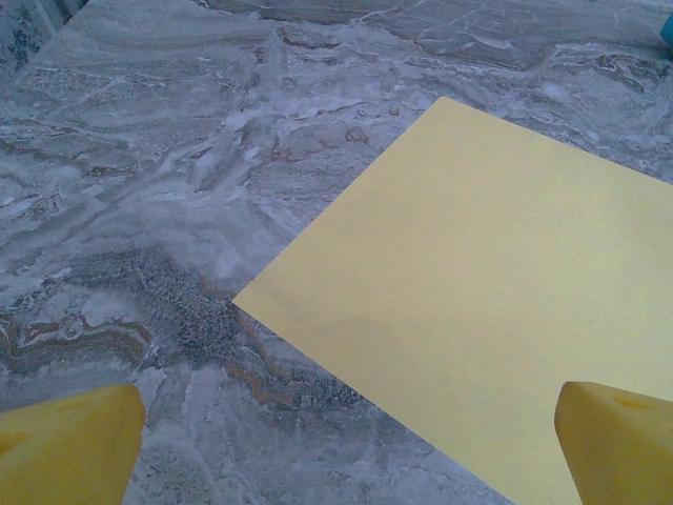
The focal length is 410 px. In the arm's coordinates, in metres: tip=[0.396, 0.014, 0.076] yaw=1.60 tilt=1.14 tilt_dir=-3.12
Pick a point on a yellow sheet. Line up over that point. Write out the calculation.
Yellow sheet: pixel (489, 268)
Spot straight below the gripper: (344, 468)
Error right in the picture ≈ 0.065 m
Error up in the picture ≈ 0.082 m
Picture right, in the arm's axes = (cos(yaw), sin(yaw)) = (cos(1.60), sin(1.60)) = (-0.029, 1.000)
Picture up, in the arm's axes = (-sin(yaw), cos(yaw)) = (-1.000, -0.029)
Move = error right × picture right + error up × picture up = 0.065 × (-0.029, 1.000) + 0.082 × (-1.000, -0.029) = (-0.084, 0.063) m
Goal = tip + move = (0.396, 0.014) + (-0.084, 0.063) = (0.312, 0.077) m
Distance to move = √((-0.084)² + 0.063²) = 0.105 m
Lined up to begin with (within 0.02 m)? 0.105 ≥ 0.02, so no
